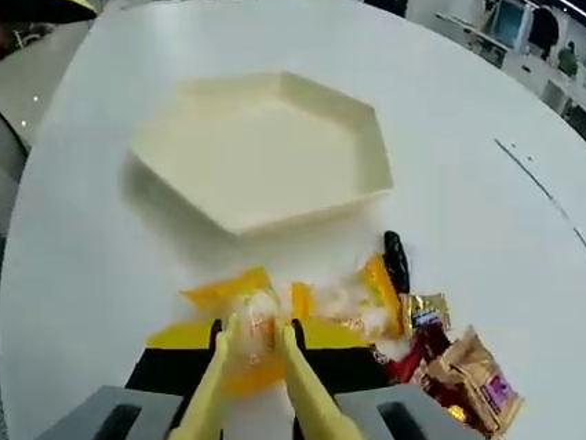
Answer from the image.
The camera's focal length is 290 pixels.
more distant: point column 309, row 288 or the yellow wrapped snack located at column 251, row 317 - Point column 309, row 288.
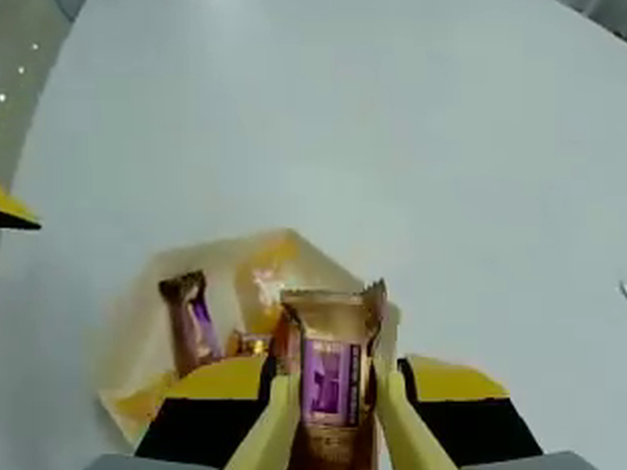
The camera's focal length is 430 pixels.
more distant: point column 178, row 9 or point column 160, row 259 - Point column 178, row 9.
